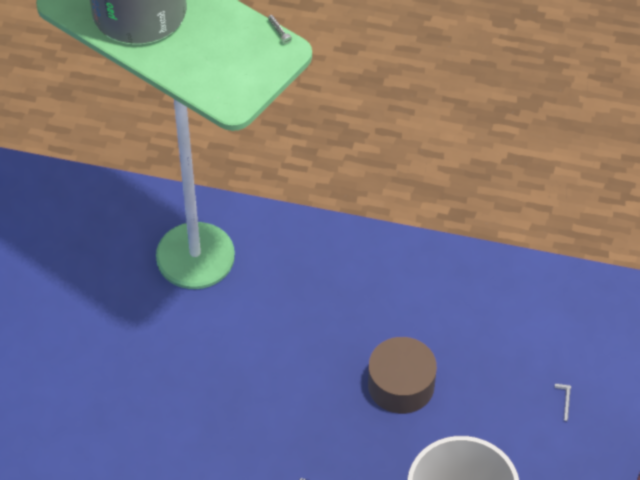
| the cap at 402,375 depth estimate | 1.36 metres |
| range offset the spot at 559,200 behind the spot at 236,205 | 0.84 metres |
| farther target (the spot at 305,51, the spot at 183,242) | The spot at 183,242 |
| sensor-to-spot at 0,169 distance | 1.51 metres |
| the spot at 58,1 depth estimate | 1.24 metres |
| viewer distance to the spot at 16,142 | 2.39 metres |
